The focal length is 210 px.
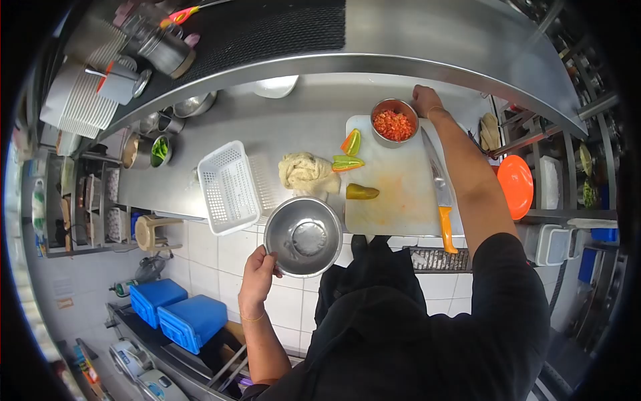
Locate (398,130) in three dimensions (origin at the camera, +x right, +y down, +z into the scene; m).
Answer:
(0.210, -0.193, 0.494)

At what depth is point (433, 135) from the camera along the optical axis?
51.4 cm

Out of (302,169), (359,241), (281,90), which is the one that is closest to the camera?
(302,169)

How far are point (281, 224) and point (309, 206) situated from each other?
0.259 feet

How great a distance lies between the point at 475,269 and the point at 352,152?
434mm

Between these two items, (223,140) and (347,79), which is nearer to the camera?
(347,79)

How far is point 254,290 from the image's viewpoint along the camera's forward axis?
1.194 feet

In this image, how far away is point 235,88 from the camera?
0.64 metres

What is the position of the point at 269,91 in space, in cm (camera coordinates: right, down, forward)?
(-17.2, -37.9, 61.5)

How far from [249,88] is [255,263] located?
0.59 m

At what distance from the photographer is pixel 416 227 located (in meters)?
0.53

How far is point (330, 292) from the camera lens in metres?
0.67

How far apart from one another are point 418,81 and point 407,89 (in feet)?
0.24

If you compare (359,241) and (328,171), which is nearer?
(328,171)

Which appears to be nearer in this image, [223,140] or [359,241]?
[223,140]

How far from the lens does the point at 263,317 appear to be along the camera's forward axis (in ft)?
1.25

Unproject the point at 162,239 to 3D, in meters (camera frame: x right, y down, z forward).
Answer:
(-1.725, 0.398, 1.747)

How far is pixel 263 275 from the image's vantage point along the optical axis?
37.8cm

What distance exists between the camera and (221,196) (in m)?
0.66

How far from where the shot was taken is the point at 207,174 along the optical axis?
0.62 meters

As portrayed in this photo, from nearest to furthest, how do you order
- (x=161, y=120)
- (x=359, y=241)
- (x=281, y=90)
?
(x=281, y=90)
(x=161, y=120)
(x=359, y=241)

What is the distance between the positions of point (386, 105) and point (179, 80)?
0.51 m

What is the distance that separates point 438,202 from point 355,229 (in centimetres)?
25.3
